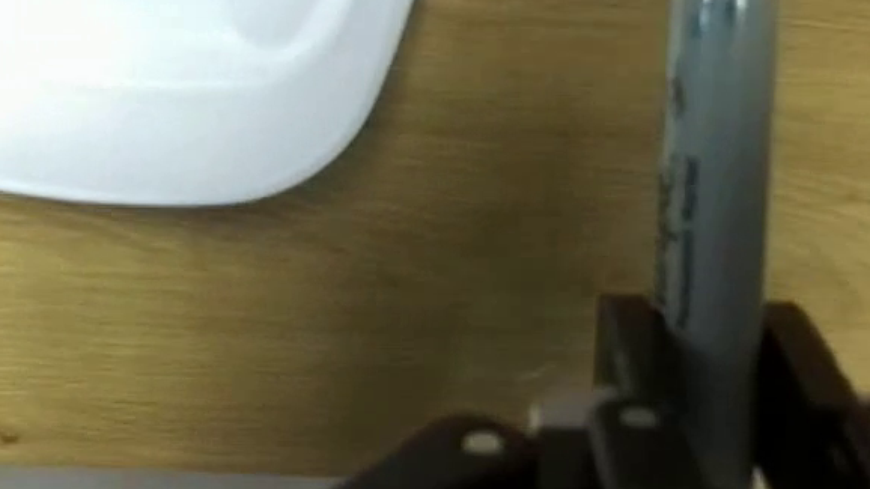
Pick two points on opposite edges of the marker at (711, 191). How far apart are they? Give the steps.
Physical size ≈ 1.5 cm
Edges: (659, 189), (766, 195)
Apparent size = sqrt((766 - 659)^2 + (195 - 189)^2) = 107 px
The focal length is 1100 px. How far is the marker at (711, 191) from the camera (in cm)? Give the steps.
Distance from the camera = focal length * physical size / apparent size = 1100 * 1.5 / 107 = 15.4 cm
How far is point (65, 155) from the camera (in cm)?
32.6
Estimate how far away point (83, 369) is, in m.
0.389
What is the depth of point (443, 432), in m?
0.121
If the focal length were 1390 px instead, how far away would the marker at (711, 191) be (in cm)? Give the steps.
Distance from the camera = focal length * physical size / apparent size = 1390 * 1.5 / 107 = 19.5 cm
